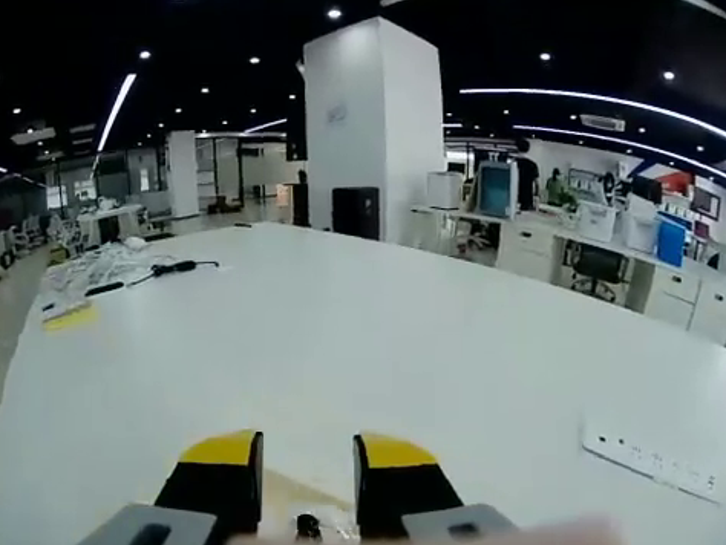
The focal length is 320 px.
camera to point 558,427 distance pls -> 31.0 centimeters
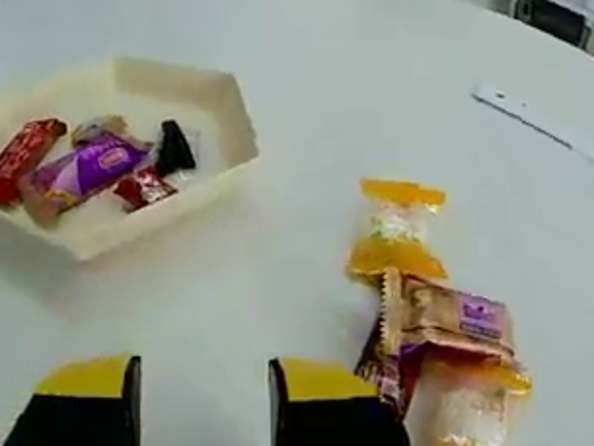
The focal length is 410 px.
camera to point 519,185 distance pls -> 28.8 centimeters
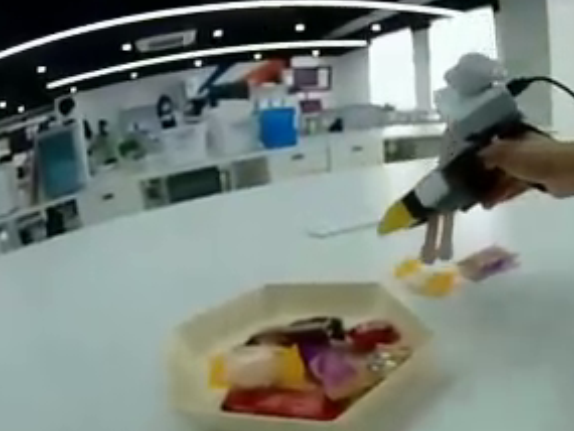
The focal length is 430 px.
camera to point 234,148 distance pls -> 267.5 centimeters
